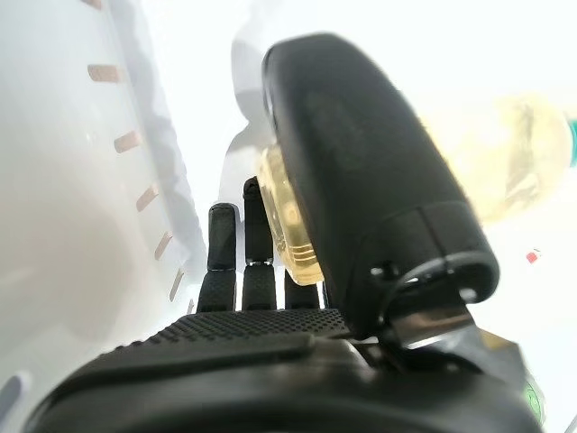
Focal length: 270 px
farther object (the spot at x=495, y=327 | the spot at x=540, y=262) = spot at x=495, y=327
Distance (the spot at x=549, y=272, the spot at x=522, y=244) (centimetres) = 4
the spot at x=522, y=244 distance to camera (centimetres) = 22
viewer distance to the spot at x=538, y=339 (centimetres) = 25
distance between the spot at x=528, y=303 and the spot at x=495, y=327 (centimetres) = 4
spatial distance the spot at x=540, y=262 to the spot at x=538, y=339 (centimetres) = 8
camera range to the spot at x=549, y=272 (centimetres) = 23
